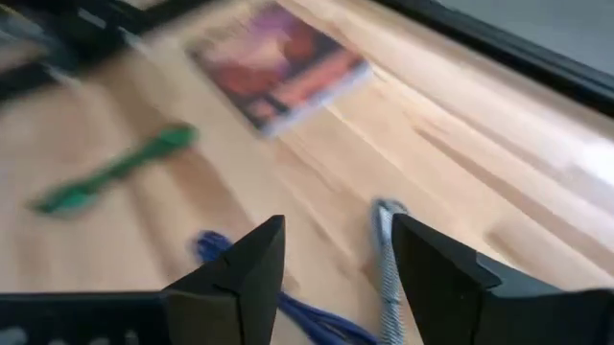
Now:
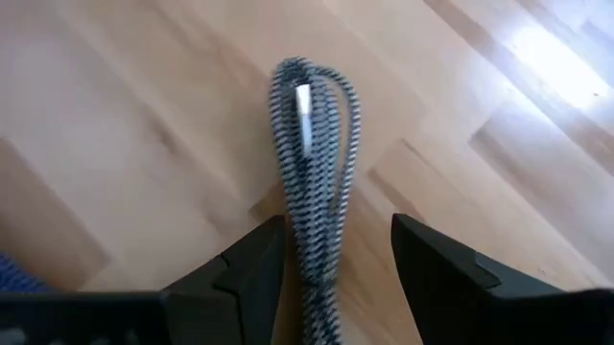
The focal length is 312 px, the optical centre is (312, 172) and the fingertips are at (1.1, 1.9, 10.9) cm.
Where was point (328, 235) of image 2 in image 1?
[393, 273]
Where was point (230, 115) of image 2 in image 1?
[349, 221]
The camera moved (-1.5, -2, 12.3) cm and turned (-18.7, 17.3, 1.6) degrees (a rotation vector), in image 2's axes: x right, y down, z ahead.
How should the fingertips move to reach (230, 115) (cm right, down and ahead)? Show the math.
Match in image 1: (349, 221)
Lens distortion: small
Without the rotation = (349, 221) rotated by (18.7, -17.3, -1.6) degrees = (253, 118)
Disparity in x = 253 - 230 = 23 px
Pixels from centre = 253 - 312 = -59 px
Depth = (focal length × move right - pixels from centre × move ahead) / disparity = (312 × (-1.5) - (-59) × 12.3) / 23 = (-468 - (-725.7)) / 23 = 257.7 / 23 = 11.2 cm
Right of the camera = (x - centre x) × depth / focal length = (230 - 312) × 11.2 / 312 = -2.9 cm
Down from the camera = (y - centre y) × depth / focal length = (115 - 172) × 11.2 / 312 = -2.0 cm
Offset = (right, down, depth) - fingertips = (-2.9, -2.0, 11.2) - (1.1, 1.9, 10.9) = (-4.0, -3.9, 0.3) cm
Between the fingers? no
